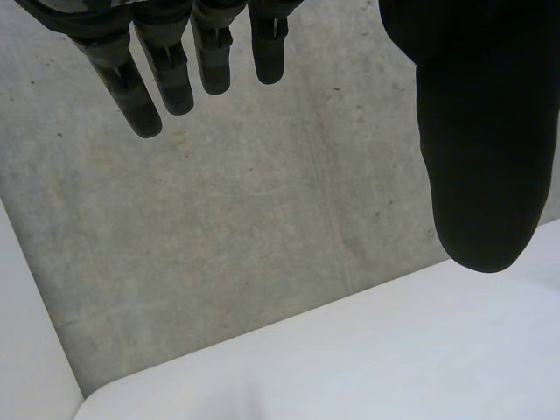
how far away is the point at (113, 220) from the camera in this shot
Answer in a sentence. The point at (113, 220) has a depth from the camera of 635 mm.
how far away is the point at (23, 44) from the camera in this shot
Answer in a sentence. The point at (23, 44) has a depth from the camera of 581 mm.
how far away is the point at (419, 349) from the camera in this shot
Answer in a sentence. The point at (419, 349) has a depth from the camera of 526 mm.
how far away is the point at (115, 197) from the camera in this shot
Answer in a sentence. The point at (115, 197) has a depth from the camera of 632 mm.
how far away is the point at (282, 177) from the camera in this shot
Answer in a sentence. The point at (282, 177) has a depth from the camera of 688 mm.
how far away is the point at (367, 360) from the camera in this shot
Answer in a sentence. The point at (367, 360) has a depth from the camera of 541 mm.
